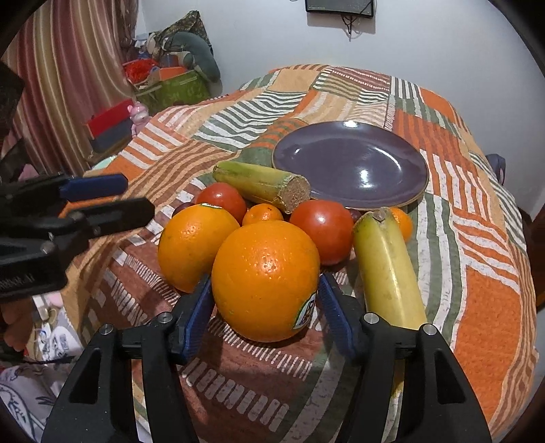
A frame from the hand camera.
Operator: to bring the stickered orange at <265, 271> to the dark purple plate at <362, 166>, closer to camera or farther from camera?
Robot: Farther
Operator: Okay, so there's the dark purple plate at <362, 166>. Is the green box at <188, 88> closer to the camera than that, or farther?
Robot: Farther
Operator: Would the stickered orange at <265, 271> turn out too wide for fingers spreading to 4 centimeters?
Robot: Yes
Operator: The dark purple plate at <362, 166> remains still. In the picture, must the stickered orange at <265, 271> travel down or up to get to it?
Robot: Up
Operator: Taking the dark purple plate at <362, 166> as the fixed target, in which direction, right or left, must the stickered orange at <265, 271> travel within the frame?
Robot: Right
